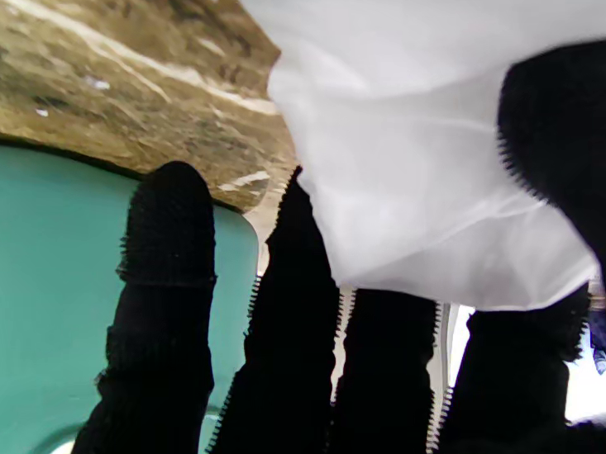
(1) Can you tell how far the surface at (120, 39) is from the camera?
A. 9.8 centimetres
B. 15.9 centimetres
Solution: A.
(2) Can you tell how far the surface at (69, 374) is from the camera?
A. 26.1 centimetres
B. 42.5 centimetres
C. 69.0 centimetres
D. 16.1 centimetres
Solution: D.
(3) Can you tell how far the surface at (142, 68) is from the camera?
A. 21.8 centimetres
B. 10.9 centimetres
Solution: B.
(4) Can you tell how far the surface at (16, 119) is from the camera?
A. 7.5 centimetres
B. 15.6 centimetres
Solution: B.
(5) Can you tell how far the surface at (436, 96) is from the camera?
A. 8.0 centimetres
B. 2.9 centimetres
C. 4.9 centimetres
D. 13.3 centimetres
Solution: A.
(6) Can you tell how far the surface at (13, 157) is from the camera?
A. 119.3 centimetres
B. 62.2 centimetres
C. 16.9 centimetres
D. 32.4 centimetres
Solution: C.
